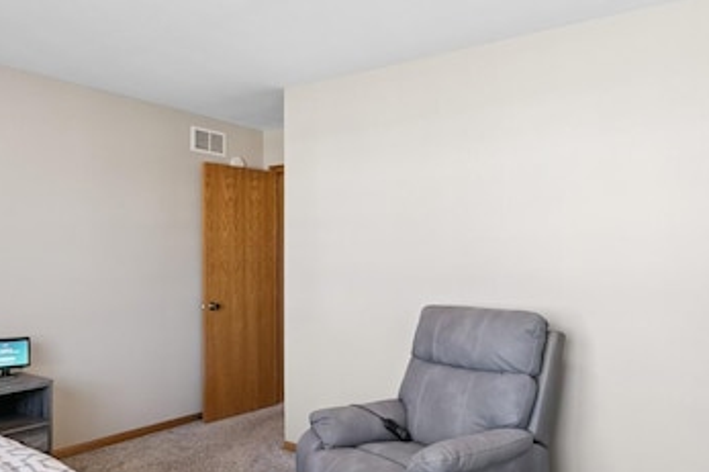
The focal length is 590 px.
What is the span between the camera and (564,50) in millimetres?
2921

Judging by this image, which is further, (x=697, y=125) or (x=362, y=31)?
(x=362, y=31)

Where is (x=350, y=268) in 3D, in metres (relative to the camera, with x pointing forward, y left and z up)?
(3.69, 0.03, -0.21)

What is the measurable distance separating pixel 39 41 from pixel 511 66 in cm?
251

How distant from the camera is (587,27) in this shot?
2864 mm

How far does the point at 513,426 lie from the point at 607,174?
125cm

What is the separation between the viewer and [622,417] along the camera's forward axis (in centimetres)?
269

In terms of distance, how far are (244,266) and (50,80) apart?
76.8 inches

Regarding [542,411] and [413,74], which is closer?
[542,411]

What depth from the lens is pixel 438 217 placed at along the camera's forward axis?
332 centimetres

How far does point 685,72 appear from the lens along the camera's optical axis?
2590 millimetres

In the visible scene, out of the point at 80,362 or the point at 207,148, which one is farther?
the point at 207,148

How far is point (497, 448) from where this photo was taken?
2217 millimetres

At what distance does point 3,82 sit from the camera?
3.59 meters

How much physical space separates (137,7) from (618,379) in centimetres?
281

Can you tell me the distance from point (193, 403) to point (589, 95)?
11.8 feet

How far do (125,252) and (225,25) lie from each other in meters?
1.99

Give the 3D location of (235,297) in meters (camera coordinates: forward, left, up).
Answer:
(4.81, 0.97, -0.51)

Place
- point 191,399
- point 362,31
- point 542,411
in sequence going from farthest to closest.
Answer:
point 191,399 → point 362,31 → point 542,411

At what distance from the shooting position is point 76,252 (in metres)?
3.93

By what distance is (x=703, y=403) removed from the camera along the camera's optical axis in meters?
2.49

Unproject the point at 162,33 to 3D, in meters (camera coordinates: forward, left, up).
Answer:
(3.07, 0.99, 1.04)

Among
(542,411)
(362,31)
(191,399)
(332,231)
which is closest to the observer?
(542,411)
